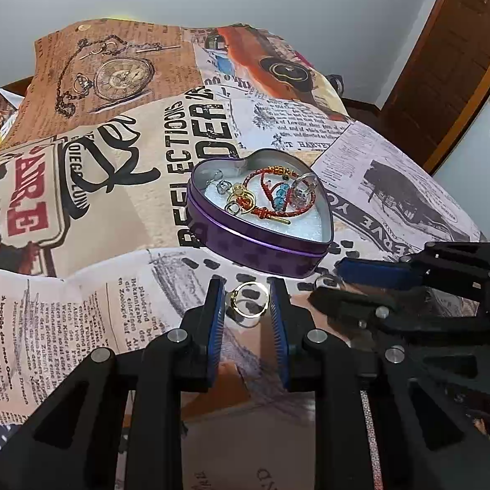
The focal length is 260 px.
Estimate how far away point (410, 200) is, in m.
0.256
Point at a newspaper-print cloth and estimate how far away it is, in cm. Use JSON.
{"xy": [102, 221], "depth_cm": 16.5}
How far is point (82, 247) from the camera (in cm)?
15.5
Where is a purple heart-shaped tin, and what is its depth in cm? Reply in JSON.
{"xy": [248, 242], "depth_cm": 14.9}
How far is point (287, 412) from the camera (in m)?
0.099
